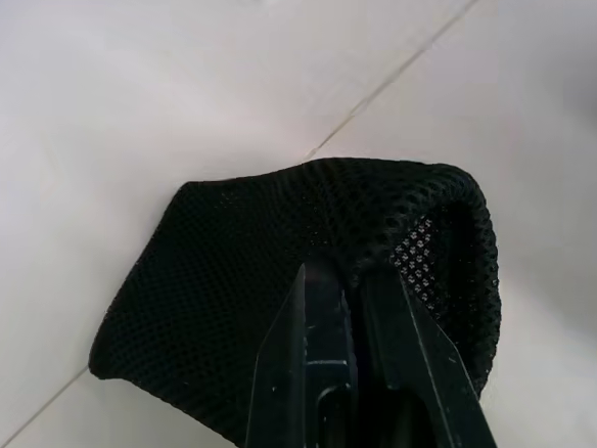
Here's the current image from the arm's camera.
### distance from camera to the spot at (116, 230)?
~218mm

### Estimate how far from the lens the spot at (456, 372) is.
~60mm

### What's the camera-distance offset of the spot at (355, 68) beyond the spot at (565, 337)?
~88mm

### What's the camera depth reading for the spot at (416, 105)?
~228mm

